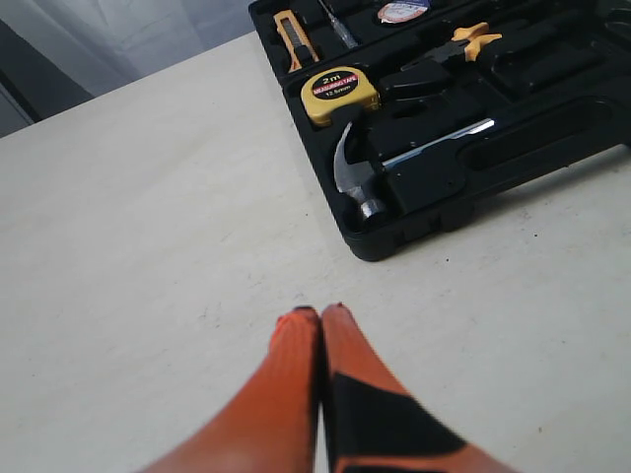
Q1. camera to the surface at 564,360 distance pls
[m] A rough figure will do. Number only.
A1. 0.24

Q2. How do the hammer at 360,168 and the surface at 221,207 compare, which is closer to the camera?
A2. hammer at 360,168

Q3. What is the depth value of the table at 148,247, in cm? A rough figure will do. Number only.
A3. 39

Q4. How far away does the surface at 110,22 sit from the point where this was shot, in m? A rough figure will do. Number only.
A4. 0.65

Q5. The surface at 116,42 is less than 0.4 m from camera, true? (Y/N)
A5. N

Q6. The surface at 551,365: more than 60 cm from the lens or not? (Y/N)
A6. N

